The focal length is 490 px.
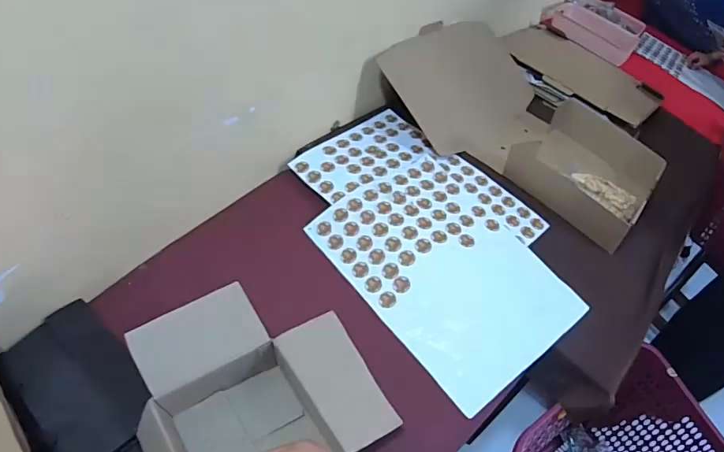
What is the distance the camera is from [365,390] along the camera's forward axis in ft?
2.117

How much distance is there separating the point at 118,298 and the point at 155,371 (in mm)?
287

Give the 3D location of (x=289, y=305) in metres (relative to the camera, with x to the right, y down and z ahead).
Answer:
(-0.127, 0.140, 0.837)

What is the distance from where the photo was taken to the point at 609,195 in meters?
1.000

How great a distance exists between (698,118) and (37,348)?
1976 mm

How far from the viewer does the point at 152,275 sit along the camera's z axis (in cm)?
86.0

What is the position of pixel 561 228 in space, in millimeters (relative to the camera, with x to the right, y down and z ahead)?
(415, 2, 948)

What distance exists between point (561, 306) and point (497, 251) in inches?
6.45

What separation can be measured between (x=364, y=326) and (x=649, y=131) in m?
1.090

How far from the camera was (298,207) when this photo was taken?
97.9 cm

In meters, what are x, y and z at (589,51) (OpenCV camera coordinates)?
(0.822, -0.636, 1.529)

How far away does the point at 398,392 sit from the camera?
74.4 centimetres

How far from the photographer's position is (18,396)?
0.626m

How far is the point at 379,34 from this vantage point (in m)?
1.107

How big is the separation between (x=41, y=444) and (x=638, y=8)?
8.895ft

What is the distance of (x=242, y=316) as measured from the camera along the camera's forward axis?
65.0 cm

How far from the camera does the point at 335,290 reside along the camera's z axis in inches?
33.89

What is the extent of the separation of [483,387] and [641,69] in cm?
144.9
